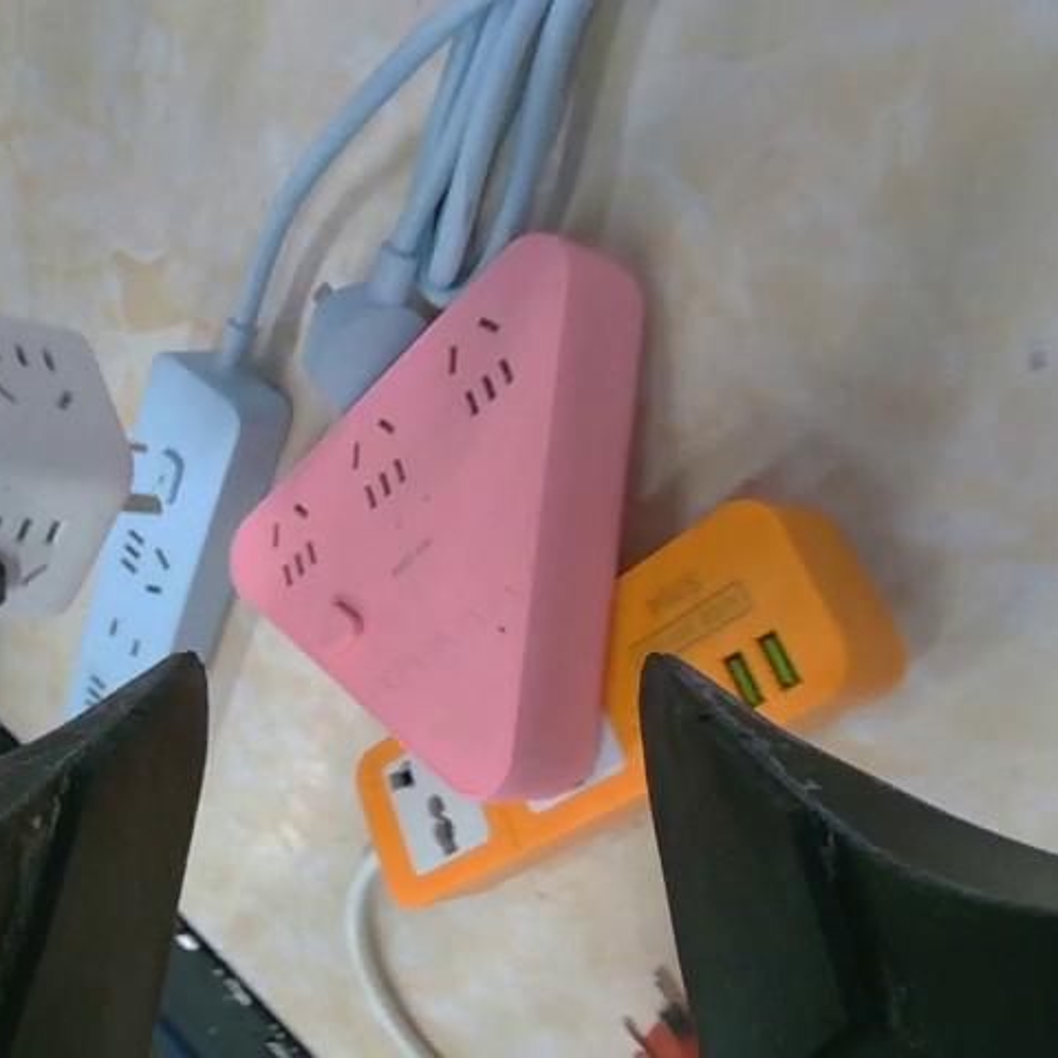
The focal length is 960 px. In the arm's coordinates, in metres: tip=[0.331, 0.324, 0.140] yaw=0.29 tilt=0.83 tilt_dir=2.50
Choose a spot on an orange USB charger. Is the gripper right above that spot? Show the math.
Orange USB charger: at (752, 600)
Where the gripper would land: (651, 546)
Error right in the image: about 0.026 m
Error up in the image: about -0.007 m
Image right, in the arm's axes = (cos(yaw), sin(yaw)) = (cos(0.29), sin(0.29)) = (0.958, 0.286)
Image up, in the arm's axes = (-sin(yaw), cos(yaw)) = (-0.286, 0.958)
Move = error right * image right + error up * image up = 0.026 * (0.958, 0.286) + (-0.007) * (-0.286, 0.958) = (0.027, 0.001) m
Target = tip + move = (0.331, 0.324) + (0.027, 0.001) = (0.358, 0.325) m
Length of the move = sqrt(0.027^2 + 0.001^2) = 0.027 m
Lined up (within 0.02 m)? 0.027 >= 0.02, so no
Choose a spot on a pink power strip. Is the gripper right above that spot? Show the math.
Pink power strip: at (422, 552)
Where the gripper would land: (651, 546)
Error right in the image: about -0.054 m
Error up in the image: about -0.005 m
Image right, in the arm's axes = (cos(yaw), sin(yaw)) = (cos(0.29), sin(0.29)) = (0.958, 0.286)
Image up, in the arm's axes = (-sin(yaw), cos(yaw)) = (-0.286, 0.958)
Move = error right * image right + error up * image up = -0.054 * (0.958, 0.286) + (-0.005) * (-0.286, 0.958) = (-0.050, -0.020) m
Target = tip + move = (0.331, 0.324) + (-0.050, -0.020) = (0.281, 0.304) m
Length of the move = sqrt((-0.050)^2 + (-0.020)^2) = 0.054 m
Lined up (within 0.02 m)? 0.054 >= 0.02, so no
